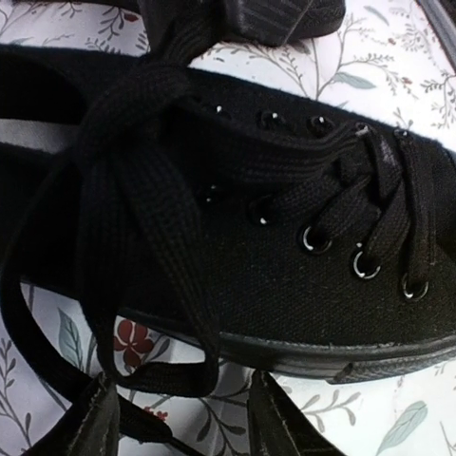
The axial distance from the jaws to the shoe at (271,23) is 2.2 centimetres.
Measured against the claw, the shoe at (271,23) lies right.
